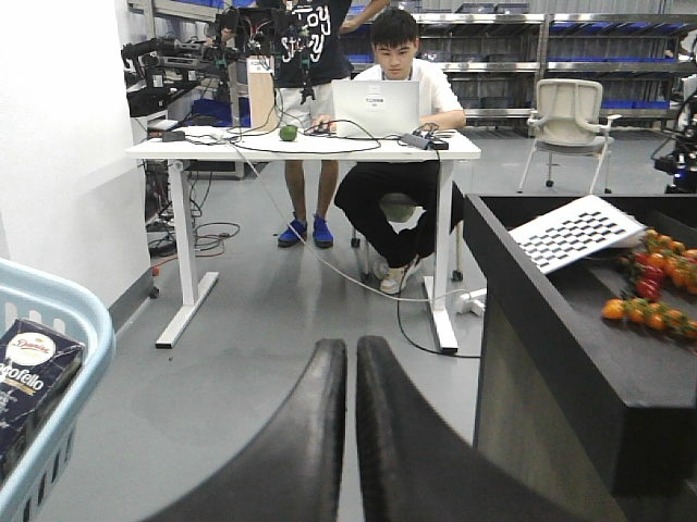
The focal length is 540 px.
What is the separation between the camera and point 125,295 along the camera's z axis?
220.0cm

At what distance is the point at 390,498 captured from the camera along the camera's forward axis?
0.065 metres

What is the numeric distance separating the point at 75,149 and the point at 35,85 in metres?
0.269

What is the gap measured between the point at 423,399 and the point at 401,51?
223.6 cm

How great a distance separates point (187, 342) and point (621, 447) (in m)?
1.791

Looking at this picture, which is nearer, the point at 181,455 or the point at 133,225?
the point at 181,455

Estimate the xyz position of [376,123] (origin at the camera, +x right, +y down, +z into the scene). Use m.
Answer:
(0.116, -0.460, 2.060)

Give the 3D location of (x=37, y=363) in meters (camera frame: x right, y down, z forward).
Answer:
(-0.170, 0.067, 0.300)

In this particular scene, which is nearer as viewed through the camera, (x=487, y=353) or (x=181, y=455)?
(x=487, y=353)

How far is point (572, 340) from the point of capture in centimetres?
60.7

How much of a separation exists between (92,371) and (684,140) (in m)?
1.784

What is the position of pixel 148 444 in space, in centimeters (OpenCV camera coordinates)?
(-55.2, 56.5, 152.4)

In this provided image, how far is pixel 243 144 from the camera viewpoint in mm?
1940

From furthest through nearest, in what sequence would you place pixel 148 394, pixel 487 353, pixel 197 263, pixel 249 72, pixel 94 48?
pixel 197 263
pixel 249 72
pixel 94 48
pixel 148 394
pixel 487 353

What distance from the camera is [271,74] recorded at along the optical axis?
220.2cm

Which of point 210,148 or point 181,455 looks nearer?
point 181,455

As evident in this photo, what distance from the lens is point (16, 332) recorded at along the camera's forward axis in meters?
0.307

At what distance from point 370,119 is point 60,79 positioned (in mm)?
1053

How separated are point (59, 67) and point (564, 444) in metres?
1.749

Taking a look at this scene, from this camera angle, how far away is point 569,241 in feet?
3.037

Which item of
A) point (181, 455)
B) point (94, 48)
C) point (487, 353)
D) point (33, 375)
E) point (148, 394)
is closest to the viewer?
point (33, 375)

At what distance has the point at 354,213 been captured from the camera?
242.5cm

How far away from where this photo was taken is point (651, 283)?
0.834 meters
